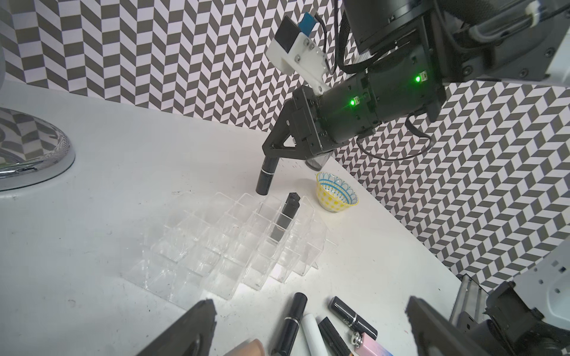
What's the lateral misalignment of the tilted black lipstick at 264,179 relative to the jaws? left: 0.060 metres
Determine if the end effector, advanced 0.31 metres along its pointing direction, would still be short of the tilted black lipstick at 264,179. no
